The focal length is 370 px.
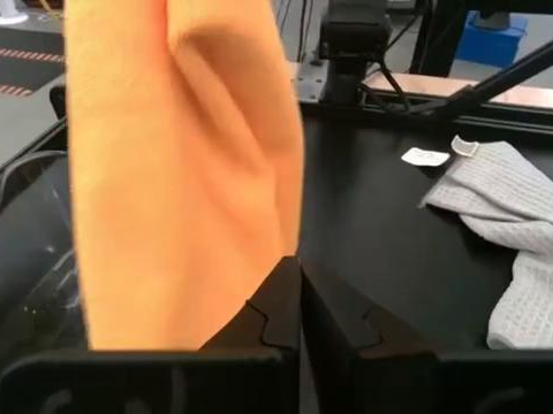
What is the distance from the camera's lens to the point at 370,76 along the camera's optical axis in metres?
0.594

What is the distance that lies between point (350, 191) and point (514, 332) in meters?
0.212

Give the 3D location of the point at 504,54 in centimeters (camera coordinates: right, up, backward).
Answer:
(164.5, 110.6, -273.3)

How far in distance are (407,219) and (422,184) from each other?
0.065 m

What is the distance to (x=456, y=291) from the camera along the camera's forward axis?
0.342 metres

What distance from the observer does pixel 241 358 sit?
0.035 meters

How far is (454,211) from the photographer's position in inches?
15.97

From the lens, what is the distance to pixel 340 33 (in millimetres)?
473

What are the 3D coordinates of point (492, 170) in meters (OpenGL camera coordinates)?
(0.245, 0.041, -0.428)

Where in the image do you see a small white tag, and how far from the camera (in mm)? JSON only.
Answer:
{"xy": [426, 155], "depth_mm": 483}

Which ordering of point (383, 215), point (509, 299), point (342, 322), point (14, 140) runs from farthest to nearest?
1. point (14, 140)
2. point (383, 215)
3. point (509, 299)
4. point (342, 322)

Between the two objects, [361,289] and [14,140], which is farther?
[14,140]

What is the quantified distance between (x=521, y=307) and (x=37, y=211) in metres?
0.498

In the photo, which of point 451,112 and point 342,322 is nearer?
point 342,322

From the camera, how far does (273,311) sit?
0.232 ft

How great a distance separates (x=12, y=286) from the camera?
0.341m

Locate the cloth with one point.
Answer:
[182, 173]

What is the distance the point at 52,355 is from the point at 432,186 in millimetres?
461

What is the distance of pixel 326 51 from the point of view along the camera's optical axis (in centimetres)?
50.3
